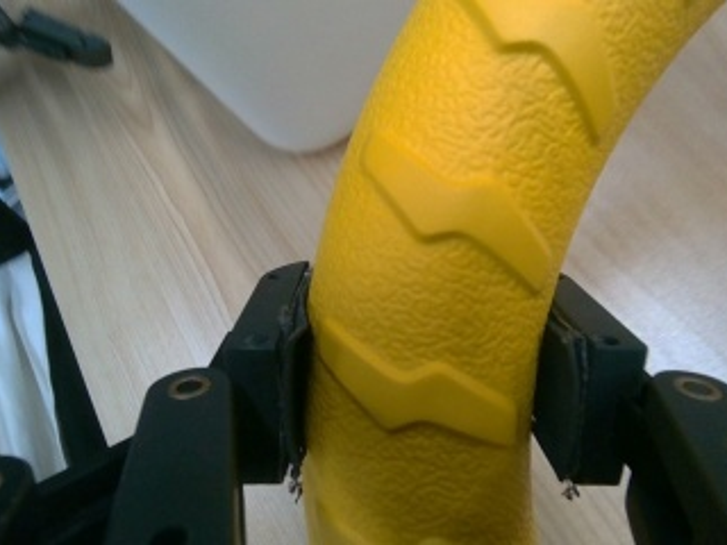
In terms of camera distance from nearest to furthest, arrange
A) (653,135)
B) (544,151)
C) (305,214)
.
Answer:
(544,151)
(653,135)
(305,214)

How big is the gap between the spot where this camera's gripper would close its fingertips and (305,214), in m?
0.14

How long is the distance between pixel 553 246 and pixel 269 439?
0.164ft

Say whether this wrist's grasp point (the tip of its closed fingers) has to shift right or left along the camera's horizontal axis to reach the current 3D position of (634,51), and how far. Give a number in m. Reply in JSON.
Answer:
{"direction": "right", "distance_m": 0.023}

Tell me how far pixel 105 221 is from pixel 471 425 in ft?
0.89

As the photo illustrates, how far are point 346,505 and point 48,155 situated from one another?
1.069 ft

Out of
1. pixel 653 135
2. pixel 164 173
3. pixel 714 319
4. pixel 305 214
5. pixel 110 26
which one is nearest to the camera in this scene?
pixel 714 319

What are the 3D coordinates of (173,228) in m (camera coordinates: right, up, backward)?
(-0.101, 0.023, -0.263)

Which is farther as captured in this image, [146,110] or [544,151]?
[146,110]

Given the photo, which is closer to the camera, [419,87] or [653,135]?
[419,87]

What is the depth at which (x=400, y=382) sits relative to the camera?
69 millimetres

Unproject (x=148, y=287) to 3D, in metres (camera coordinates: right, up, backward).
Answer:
(-0.111, -0.008, -0.257)

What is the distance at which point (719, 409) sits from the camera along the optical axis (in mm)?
62

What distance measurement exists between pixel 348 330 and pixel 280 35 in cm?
13.8

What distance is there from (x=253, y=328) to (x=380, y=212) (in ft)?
0.09

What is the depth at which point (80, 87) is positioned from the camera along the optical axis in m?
0.32

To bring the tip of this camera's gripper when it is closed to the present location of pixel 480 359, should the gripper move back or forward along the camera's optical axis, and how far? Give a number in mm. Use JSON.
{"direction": "back", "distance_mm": 44}

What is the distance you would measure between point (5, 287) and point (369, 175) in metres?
0.43

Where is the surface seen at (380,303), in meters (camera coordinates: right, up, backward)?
(0.002, -0.004, -0.068)

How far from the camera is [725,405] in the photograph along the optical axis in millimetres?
63

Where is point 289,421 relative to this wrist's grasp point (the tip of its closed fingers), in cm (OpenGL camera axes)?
(-2.1, -1.4, 3.7)

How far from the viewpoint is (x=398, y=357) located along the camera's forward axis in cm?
6.9

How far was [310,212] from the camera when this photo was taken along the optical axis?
237 millimetres

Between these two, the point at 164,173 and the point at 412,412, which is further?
the point at 164,173

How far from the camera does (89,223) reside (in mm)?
284

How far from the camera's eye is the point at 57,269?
0.922 ft

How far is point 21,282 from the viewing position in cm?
38.6
